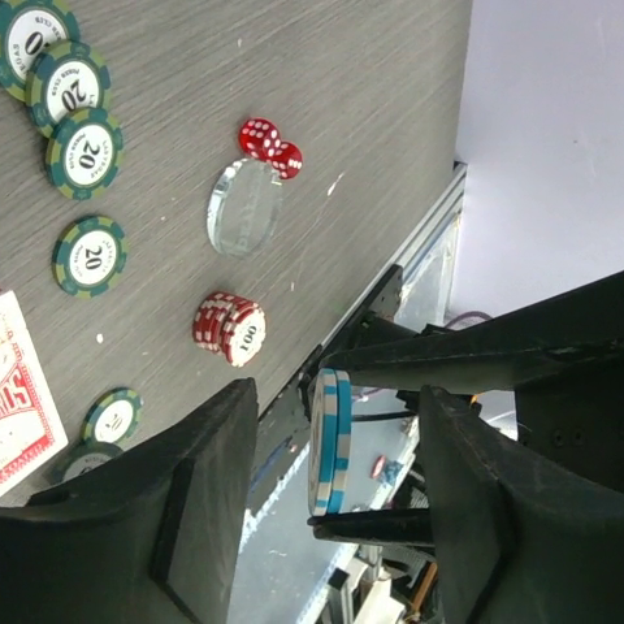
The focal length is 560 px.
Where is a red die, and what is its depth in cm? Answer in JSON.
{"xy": [258, 137], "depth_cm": 32.4}
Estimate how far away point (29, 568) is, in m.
0.043
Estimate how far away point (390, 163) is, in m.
0.541
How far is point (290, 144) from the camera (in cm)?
35.7
